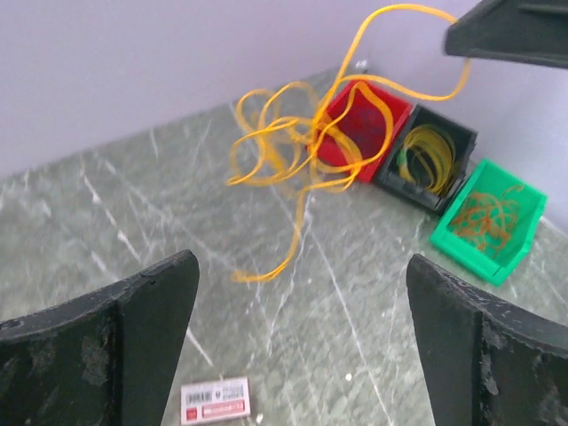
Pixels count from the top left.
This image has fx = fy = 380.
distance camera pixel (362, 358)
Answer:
18.3 inches
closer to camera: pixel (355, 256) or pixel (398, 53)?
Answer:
pixel (355, 256)
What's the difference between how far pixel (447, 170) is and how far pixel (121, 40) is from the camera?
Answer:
5.9 inches
